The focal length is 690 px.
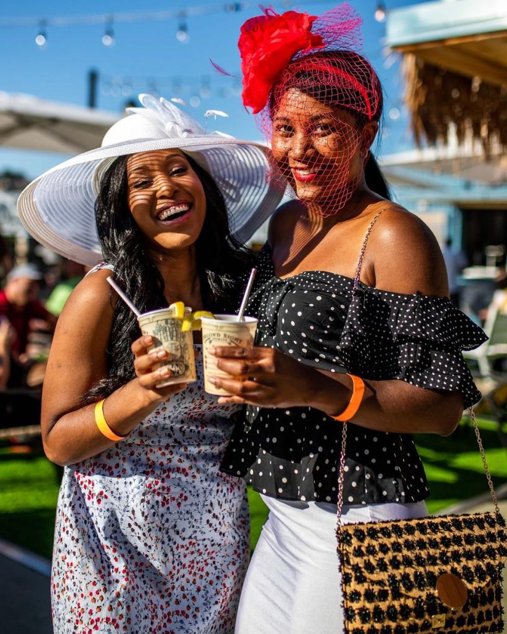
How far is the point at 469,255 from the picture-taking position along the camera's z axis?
80.4 feet

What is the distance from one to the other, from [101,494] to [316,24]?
57.6 inches

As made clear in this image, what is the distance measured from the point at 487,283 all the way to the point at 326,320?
34.8 feet

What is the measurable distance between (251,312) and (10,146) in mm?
11013

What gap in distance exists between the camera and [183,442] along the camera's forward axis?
196cm

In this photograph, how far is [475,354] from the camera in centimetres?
794

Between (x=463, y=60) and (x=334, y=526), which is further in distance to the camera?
(x=463, y=60)

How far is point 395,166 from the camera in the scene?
14.6 metres

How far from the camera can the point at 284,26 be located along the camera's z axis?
6.47 ft

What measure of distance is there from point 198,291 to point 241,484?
61 cm

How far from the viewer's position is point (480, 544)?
172 centimetres

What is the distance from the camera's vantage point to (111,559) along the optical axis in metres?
1.87

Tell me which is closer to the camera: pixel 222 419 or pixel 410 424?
pixel 410 424

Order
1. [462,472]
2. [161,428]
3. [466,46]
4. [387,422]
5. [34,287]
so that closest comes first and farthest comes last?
[387,422], [161,428], [466,46], [462,472], [34,287]

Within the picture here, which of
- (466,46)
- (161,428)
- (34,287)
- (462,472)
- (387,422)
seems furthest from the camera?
(34,287)

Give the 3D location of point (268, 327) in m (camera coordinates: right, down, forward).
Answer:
(0.04, 0.03, 1.90)

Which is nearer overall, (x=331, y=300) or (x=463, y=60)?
(x=331, y=300)

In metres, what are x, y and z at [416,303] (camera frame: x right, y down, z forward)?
(0.39, -0.03, 1.67)

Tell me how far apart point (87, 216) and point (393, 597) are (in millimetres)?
1589

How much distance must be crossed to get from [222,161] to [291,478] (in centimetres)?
117

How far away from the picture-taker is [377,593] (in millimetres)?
1579

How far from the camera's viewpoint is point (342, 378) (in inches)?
62.6

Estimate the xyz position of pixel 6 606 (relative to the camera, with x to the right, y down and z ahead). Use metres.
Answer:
(-1.25, 1.46, 3.47)
